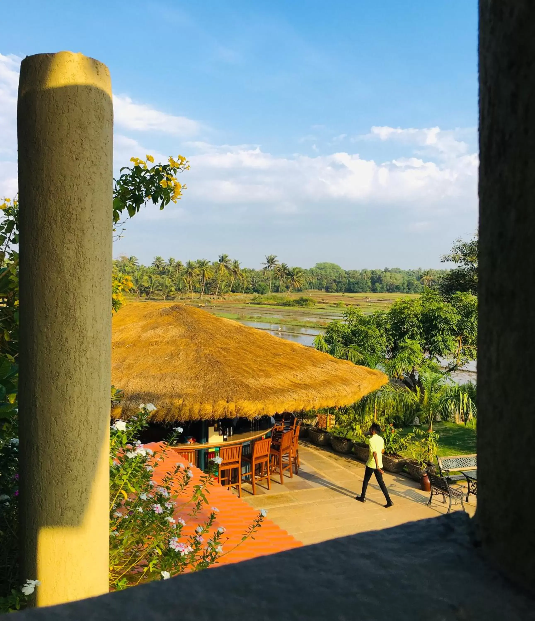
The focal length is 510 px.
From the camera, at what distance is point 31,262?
5.44 feet

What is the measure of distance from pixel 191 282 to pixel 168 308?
67.0m

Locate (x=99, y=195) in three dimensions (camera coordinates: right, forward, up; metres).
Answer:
(-0.57, 1.73, 0.39)

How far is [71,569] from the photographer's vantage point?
1732 mm

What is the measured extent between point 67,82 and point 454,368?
47.5 feet

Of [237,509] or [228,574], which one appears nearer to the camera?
[228,574]

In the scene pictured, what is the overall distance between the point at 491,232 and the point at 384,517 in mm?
7515

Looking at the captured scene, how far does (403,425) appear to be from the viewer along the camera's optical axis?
13703 millimetres

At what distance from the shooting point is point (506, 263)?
31 cm

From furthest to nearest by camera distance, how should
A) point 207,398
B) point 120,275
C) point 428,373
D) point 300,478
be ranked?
point 428,373 > point 300,478 > point 207,398 > point 120,275

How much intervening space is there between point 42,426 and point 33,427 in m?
0.03

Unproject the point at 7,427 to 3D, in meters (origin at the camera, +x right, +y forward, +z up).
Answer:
(-1.24, 2.43, -0.56)

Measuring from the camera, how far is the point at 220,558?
113 inches

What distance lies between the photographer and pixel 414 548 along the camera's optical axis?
42 centimetres

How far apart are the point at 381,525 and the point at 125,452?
173 inches

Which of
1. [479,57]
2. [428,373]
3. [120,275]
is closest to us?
[479,57]

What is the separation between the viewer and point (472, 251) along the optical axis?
73.4 feet

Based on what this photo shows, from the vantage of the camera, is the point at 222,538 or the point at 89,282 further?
the point at 222,538

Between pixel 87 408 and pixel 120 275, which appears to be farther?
pixel 120 275

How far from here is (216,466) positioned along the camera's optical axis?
259 inches

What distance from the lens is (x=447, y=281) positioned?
75.5 ft

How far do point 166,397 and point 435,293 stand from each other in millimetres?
10588

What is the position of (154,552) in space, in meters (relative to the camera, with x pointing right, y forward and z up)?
(-0.59, 2.65, -1.26)
